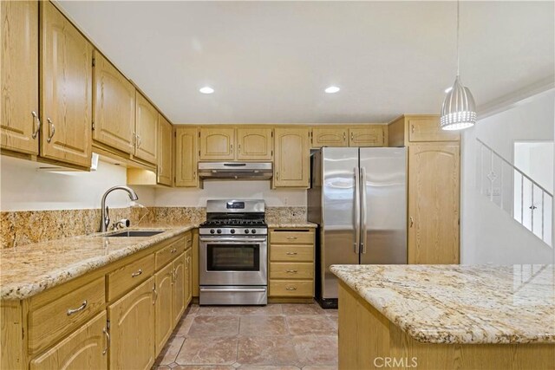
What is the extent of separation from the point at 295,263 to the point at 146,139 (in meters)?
2.12

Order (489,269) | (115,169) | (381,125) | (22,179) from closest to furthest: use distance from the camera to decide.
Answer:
1. (489,269)
2. (22,179)
3. (115,169)
4. (381,125)

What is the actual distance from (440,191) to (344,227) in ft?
3.87

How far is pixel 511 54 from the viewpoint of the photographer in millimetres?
1934

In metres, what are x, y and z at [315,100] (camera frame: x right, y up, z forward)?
(0.37, 0.84, 2.79)

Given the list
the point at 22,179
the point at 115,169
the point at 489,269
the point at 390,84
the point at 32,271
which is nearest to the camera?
the point at 32,271

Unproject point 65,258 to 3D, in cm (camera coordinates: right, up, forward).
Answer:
(-97, -34, 129)

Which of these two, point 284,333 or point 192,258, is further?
point 192,258

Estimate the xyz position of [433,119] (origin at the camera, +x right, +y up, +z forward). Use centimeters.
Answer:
(179, 76, 324)

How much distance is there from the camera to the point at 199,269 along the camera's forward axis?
3268mm

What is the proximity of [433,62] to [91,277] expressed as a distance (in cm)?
247

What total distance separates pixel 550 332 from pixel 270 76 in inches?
83.0

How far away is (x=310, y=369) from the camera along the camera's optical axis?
2062 mm

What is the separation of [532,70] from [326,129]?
2011 mm

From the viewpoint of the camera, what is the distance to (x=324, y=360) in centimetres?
219

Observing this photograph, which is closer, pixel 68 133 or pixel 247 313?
pixel 68 133

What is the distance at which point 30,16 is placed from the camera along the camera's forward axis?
1.29 m

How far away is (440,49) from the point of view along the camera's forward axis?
6.07ft

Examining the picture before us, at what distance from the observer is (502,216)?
3482 mm

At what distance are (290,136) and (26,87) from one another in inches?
108

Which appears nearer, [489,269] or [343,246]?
[489,269]

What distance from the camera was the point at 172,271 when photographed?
245cm

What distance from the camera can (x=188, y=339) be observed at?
97.3 inches
